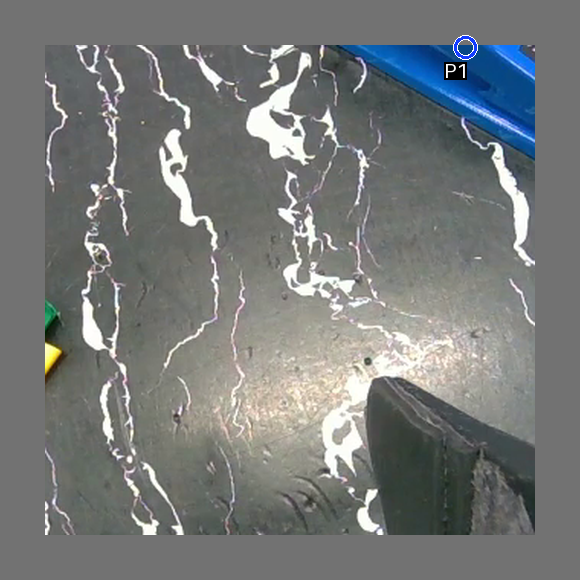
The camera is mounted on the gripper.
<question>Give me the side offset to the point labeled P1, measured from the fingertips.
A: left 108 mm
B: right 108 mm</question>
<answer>B</answer>
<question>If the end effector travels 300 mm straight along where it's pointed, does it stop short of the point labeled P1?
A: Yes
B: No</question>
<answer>B</answer>
